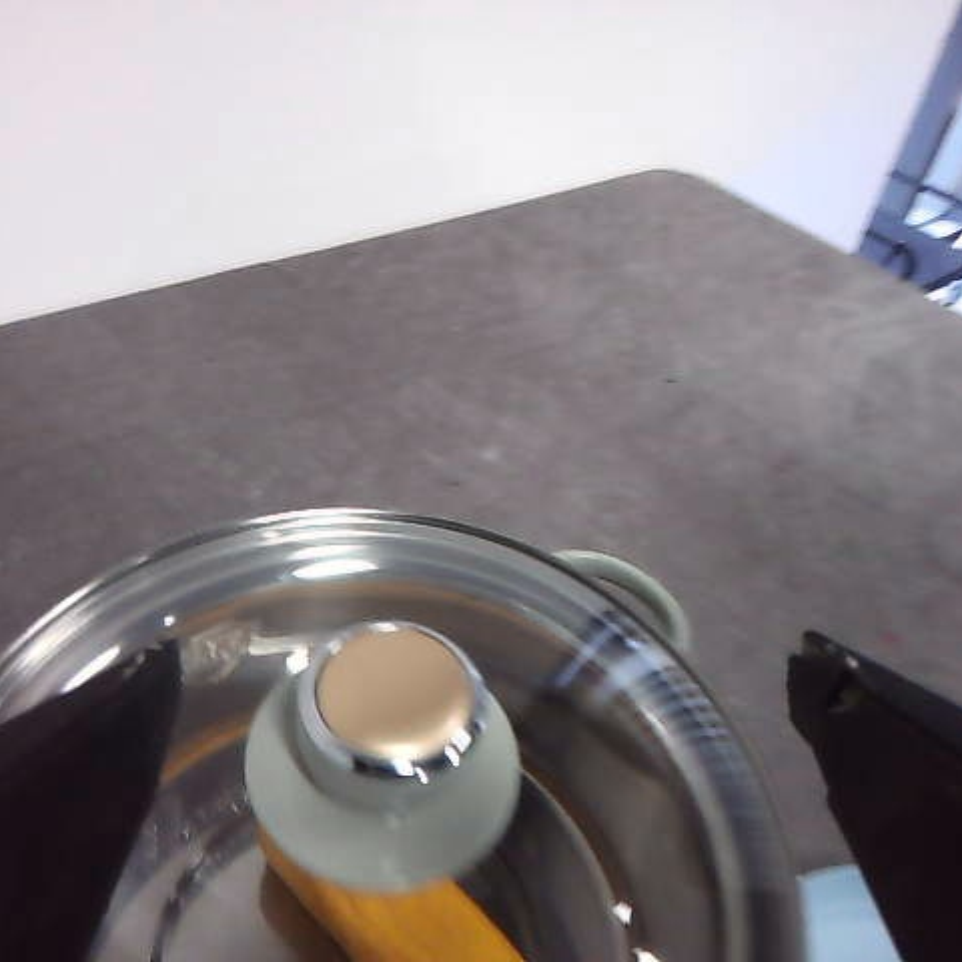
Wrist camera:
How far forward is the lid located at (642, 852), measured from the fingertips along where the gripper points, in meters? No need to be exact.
It's 0.15 m.

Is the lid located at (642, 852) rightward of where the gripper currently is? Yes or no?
Yes

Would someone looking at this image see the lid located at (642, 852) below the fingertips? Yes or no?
Yes.

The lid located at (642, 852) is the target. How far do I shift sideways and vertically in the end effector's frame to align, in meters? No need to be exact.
You'd move 0.05 m right and 0.17 m down.

